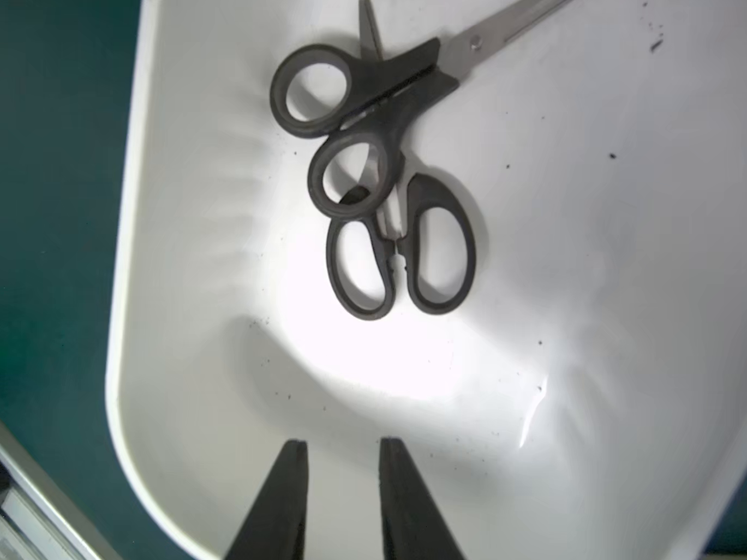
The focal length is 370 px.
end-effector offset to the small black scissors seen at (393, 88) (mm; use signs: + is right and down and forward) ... (24, -81, 85)
